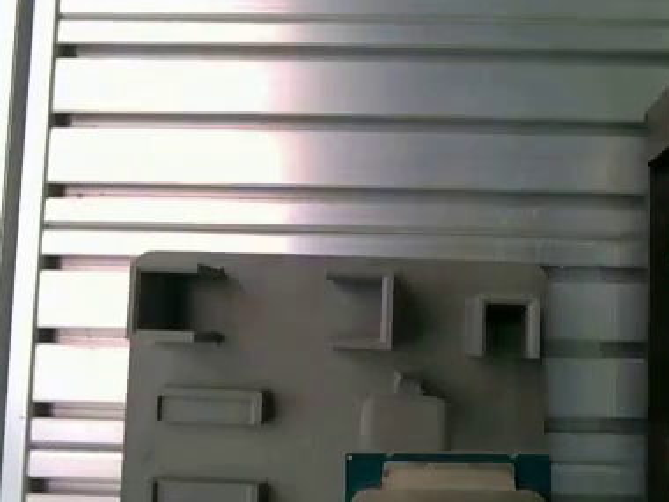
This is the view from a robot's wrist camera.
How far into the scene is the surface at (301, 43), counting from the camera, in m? 0.40 m, roughly.
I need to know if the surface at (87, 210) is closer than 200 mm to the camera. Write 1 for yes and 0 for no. 0
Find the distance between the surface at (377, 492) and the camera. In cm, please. Close to 15 cm.
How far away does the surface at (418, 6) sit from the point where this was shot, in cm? Its depth is about 39 cm.
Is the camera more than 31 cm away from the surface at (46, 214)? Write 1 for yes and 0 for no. 1
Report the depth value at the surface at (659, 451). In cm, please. The depth is 33 cm.
